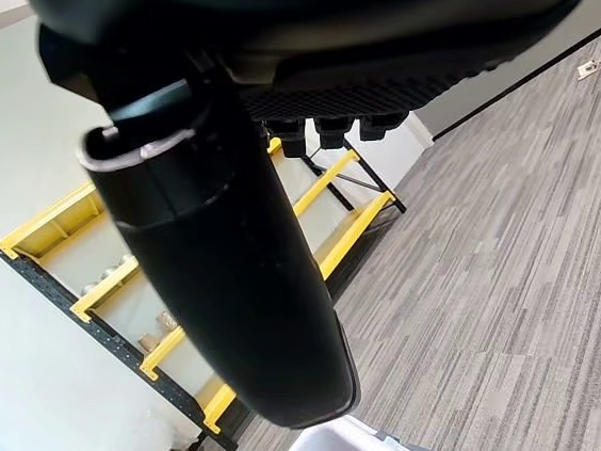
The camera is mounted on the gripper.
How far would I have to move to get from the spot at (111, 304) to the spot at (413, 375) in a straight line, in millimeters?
1361mm.
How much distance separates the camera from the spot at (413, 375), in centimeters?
94.7cm.
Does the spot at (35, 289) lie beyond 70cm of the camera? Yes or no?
Yes.
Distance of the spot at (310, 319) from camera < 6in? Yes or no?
Yes.
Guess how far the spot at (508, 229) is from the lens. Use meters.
1.175m.
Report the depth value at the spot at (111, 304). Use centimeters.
151.5cm.
